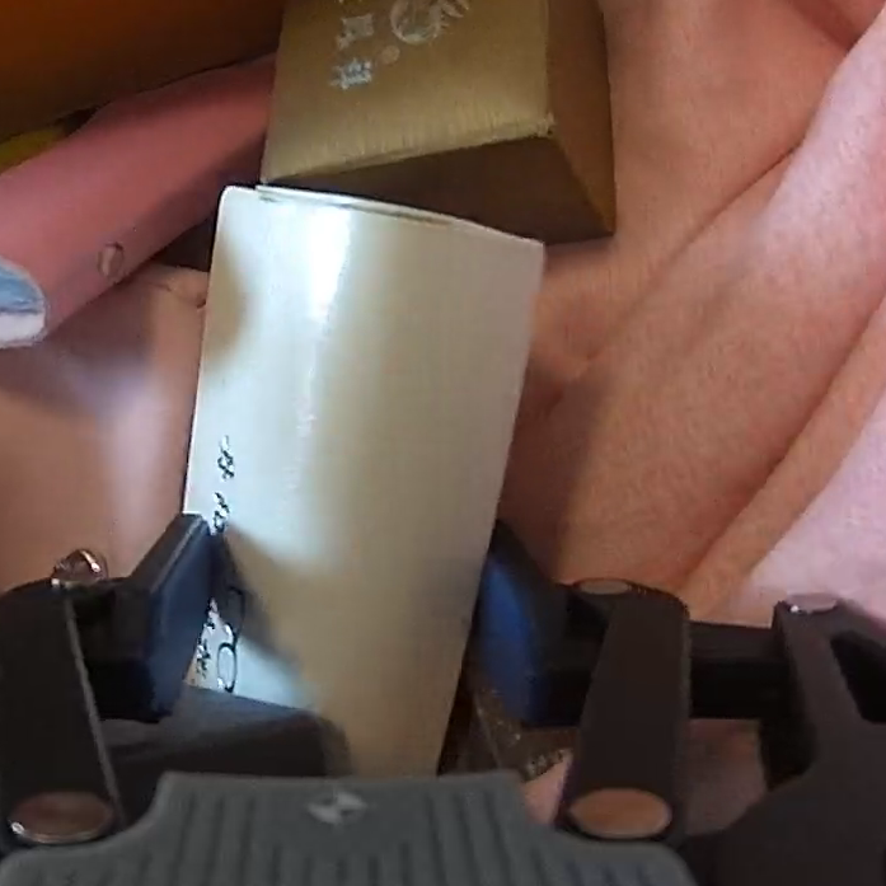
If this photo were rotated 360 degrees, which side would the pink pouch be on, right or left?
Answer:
left
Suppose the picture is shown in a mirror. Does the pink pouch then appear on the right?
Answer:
yes
